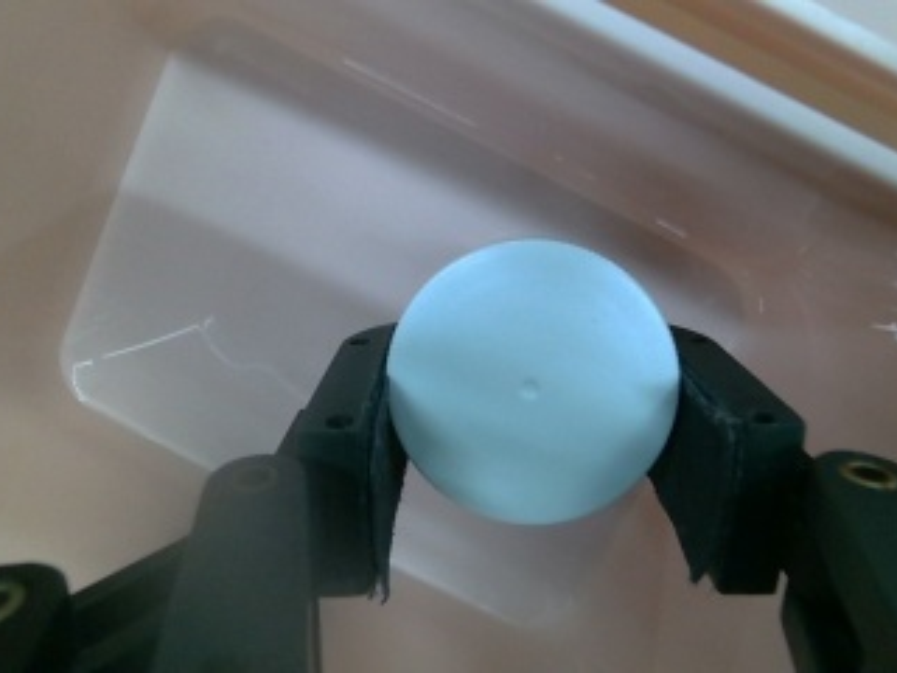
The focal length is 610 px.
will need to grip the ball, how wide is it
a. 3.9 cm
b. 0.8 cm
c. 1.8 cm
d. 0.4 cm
a.
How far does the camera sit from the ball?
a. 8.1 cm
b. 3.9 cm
a.
